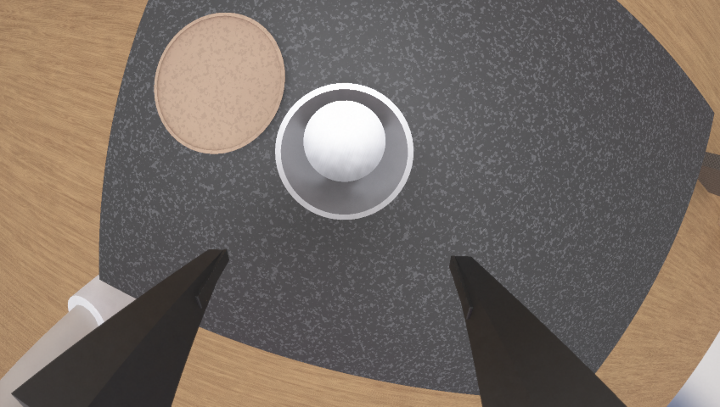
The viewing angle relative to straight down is 16 deg.
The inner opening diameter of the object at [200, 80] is 15.1cm.
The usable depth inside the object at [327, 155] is 10.2cm.
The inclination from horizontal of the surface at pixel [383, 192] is 89 deg.
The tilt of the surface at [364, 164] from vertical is 90 deg.
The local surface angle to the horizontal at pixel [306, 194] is 89 deg.
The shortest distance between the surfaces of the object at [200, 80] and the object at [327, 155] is 2.9cm.
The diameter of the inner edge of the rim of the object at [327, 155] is 9.9cm.
